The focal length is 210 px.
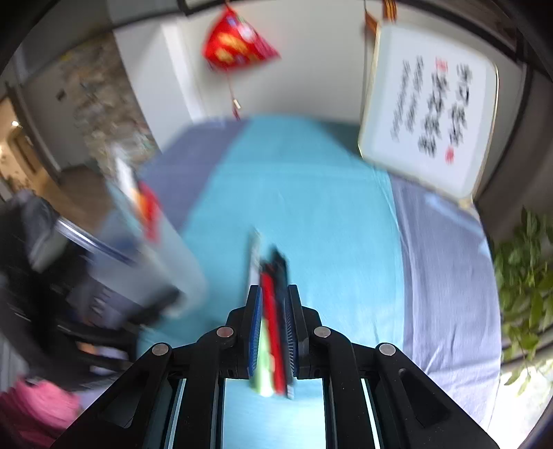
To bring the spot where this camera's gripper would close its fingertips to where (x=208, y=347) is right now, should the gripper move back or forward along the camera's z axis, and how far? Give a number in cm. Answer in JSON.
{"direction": "back", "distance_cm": 6.3}

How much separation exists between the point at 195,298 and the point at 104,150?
4.714 ft

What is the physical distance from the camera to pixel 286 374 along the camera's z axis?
0.139 m

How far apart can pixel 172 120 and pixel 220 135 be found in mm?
414

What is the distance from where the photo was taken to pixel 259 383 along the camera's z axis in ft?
0.447

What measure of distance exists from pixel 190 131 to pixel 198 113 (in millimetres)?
286

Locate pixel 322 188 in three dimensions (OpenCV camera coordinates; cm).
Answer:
(5.9, -5.9, 25.8)

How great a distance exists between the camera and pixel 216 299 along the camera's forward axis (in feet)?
0.628

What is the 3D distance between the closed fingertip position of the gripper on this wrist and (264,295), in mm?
55

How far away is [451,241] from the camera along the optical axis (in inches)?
7.54

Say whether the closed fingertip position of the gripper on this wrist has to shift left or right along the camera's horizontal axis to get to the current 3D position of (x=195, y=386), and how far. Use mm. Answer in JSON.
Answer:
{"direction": "left", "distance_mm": 24}

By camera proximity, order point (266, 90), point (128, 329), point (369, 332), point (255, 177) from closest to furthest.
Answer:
point (128, 329) → point (369, 332) → point (255, 177) → point (266, 90)

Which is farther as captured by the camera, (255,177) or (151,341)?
(255,177)

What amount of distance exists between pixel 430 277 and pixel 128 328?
0.274 meters

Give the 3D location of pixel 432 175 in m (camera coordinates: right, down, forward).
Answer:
(0.219, -0.085, 0.229)

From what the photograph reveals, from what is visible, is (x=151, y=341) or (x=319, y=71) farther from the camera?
(x=319, y=71)

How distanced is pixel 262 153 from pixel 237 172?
0.174 feet

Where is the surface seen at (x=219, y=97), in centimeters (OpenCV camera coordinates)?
(-18.1, -44.9, 56.9)

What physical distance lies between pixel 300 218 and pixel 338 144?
16.8 cm

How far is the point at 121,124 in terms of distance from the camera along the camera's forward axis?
76.6 cm

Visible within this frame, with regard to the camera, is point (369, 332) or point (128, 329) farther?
point (369, 332)

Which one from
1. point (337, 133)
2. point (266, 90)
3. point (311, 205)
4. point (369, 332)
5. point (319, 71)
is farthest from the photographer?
point (266, 90)

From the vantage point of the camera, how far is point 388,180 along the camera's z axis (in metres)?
0.255

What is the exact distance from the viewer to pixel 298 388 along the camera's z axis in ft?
0.451

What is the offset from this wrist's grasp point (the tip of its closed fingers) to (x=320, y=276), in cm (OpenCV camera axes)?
(4.1, 0.1, 6.6)

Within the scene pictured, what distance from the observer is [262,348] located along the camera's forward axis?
152 mm

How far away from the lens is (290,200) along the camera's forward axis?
25.3cm
